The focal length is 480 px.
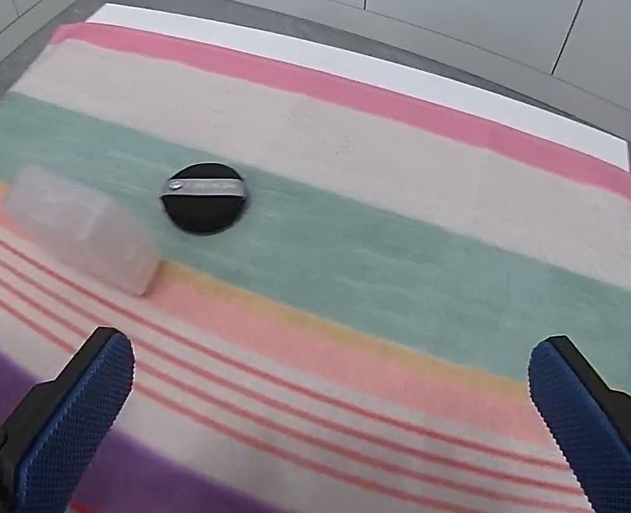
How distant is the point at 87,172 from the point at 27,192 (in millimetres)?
109

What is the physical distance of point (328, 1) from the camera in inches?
42.03

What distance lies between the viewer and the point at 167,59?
387 mm

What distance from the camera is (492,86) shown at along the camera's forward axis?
104.2 cm

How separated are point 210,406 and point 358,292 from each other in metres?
0.108

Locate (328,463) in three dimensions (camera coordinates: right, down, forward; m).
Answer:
(0.006, 0.109, 0.237)

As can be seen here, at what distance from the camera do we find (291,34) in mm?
1117

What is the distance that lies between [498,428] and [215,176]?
0.233m

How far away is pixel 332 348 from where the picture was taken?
10.58 inches

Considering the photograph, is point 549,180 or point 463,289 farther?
point 549,180

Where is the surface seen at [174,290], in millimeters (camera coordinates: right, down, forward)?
(-85, 22, 283)

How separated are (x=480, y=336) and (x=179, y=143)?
0.808 feet

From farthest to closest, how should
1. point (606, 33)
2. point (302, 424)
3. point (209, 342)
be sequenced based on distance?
point (606, 33)
point (209, 342)
point (302, 424)

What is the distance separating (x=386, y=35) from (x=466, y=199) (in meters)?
0.909

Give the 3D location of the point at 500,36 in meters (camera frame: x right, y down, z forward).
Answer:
(0.410, -0.476, 0.931)

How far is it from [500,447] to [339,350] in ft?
0.351

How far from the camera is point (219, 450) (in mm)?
239

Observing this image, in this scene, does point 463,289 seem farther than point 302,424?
Yes

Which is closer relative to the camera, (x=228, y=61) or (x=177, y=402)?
(x=177, y=402)

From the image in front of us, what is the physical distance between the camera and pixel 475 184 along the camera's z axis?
0.326 meters

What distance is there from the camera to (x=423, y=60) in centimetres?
107.5

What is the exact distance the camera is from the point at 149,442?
0.784ft

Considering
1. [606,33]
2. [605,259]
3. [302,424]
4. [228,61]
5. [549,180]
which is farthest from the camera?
[606,33]
